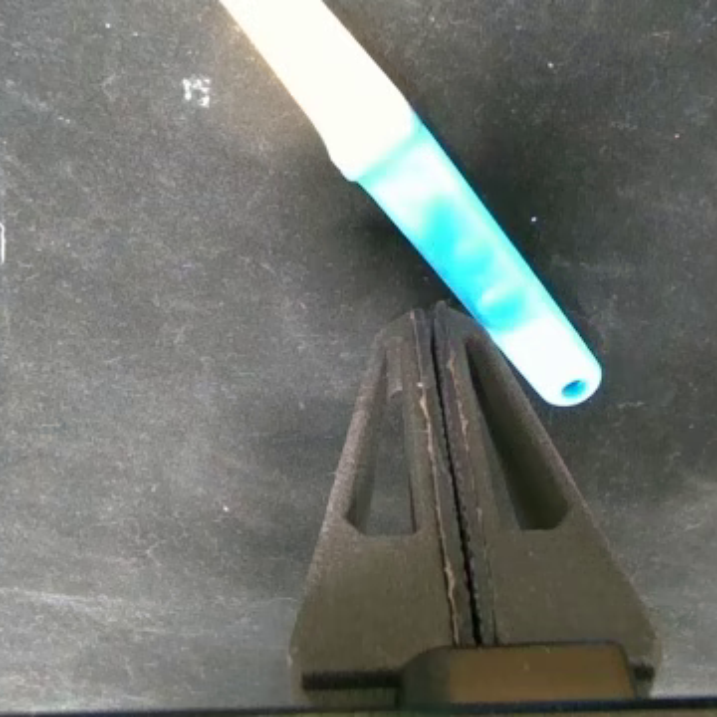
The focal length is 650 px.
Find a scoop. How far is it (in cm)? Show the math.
Pixel: (435, 190)
Endpoints: (384, 214), (453, 162)
Size in pixels = sqrt((453 - 384)**2 + (214 - 162)**2) = 86 px
Real size ~ 1.4 cm
Depth = focal length * real size / size in pixels = 650 * 1.4 / 86 = 10.6 cm
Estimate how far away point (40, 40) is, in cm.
10.0
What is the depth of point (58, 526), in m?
0.154
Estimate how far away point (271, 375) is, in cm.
13.4
